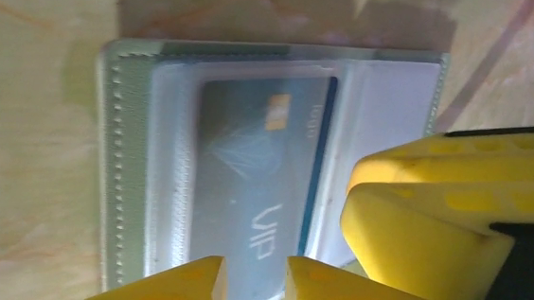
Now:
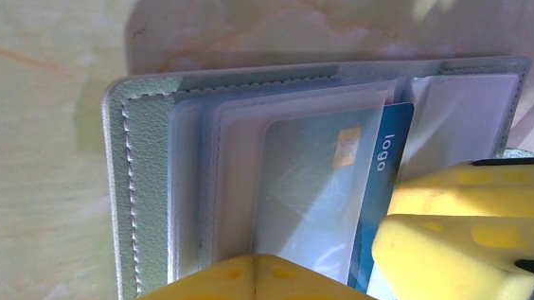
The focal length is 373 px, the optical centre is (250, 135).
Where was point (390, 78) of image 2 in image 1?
[332, 59]
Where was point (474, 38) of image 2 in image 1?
[399, 33]
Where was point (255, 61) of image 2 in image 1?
[214, 37]
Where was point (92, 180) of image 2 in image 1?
[74, 128]
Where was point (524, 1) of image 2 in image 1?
[438, 6]
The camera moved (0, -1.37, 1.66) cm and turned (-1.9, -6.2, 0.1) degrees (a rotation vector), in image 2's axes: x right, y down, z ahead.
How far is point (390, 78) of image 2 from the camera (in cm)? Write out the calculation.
Match in image 1: (332, 59)
Lens distortion: small
Without the rotation = (332, 59) rotated by (1.9, 6.2, -0.1) degrees = (376, 43)
Parallax in y = 43 - 78 = -35 px
Pixels from centre = 43 - 135 = -92 px
Depth = (focal length × move down - pixels from centre × move ahead) / parallax = (373 × (-1.37) - (-92) × 1.66) / (-35) = (-511.01 - (-152.72)) / (-35) = -358.29 / (-35) = 10.2 cm
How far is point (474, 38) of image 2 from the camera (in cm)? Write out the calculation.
Match in image 1: (399, 33)
Lens distortion: small
Without the rotation = (399, 33) rotated by (1.9, 6.2, -0.1) degrees = (450, 14)
Parallax in x = 450 - 474 = -24 px
Pixels from centre = 450 - 250 = 200 px
Depth = (focal length × move right - pixels from centre × move ahead) / parallax = (373 × 0 - 200 × 1.66) / (-24) = (0 - 332) / (-24) = -332 / (-24) = 13.8 cm
